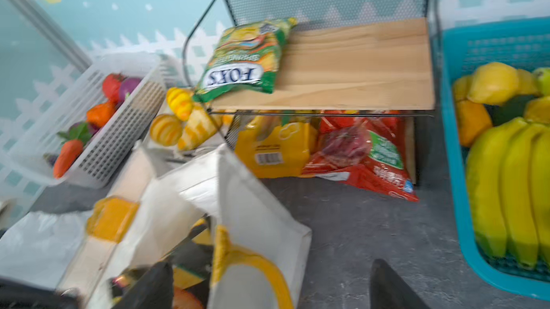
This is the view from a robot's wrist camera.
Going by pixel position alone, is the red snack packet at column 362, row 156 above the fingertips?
yes

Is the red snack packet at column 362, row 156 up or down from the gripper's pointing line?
down

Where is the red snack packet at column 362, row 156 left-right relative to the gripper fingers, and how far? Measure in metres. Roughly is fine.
right by 0.13 metres

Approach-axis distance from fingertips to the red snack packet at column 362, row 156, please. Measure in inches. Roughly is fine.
10 inches

